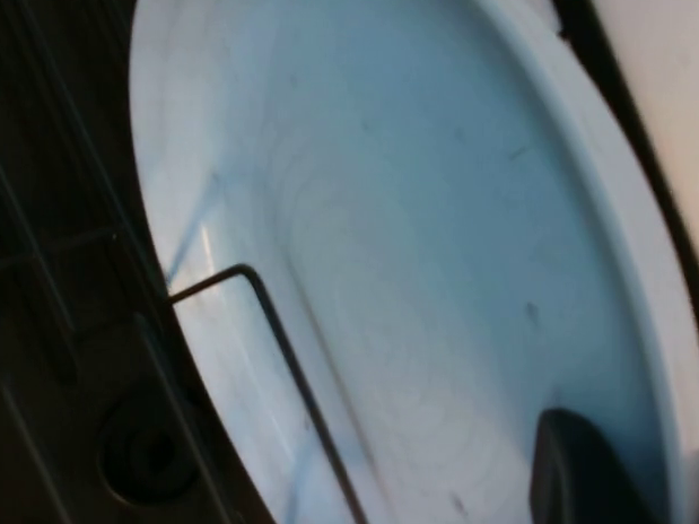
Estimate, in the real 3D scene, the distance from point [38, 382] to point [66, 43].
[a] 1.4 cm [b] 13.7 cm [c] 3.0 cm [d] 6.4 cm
b
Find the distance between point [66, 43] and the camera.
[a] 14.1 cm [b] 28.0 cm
b
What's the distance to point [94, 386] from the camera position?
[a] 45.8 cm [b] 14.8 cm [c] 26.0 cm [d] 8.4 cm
c
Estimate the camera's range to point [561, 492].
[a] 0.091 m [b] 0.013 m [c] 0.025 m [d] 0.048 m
a
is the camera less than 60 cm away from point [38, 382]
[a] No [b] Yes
b
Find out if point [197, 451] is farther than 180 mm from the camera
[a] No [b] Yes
b
